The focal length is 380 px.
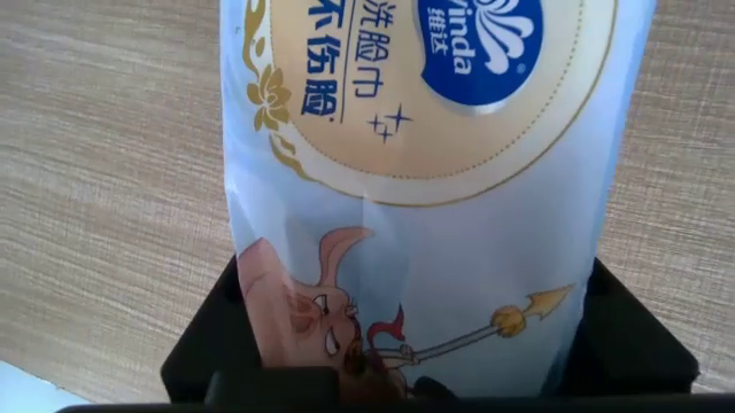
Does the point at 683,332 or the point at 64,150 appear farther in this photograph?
the point at 64,150

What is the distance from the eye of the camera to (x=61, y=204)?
219 millimetres

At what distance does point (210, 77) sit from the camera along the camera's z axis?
19.1 cm

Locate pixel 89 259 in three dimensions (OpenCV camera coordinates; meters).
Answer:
(-0.159, 0.030, 0.215)

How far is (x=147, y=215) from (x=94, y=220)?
3.8cm

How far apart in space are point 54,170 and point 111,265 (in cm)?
6.8

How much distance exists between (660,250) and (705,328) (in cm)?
3.4

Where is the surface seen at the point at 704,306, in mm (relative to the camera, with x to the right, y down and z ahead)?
(131, 38, 143)

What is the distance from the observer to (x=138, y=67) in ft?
0.663

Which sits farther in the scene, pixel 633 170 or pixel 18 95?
pixel 18 95

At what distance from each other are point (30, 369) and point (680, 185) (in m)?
0.355

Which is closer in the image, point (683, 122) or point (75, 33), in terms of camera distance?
point (683, 122)

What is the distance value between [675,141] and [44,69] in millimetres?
323

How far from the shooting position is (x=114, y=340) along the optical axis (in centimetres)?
21.3

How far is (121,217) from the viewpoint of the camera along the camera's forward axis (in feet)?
0.682

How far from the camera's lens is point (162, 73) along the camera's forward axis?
0.198 m

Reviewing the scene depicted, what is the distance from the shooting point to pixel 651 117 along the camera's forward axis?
0.144 meters

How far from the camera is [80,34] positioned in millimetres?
211

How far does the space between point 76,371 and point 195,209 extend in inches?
5.13

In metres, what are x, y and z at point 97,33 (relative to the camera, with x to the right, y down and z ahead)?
(-0.150, -0.098, 0.209)

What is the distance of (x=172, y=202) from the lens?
0.199 m
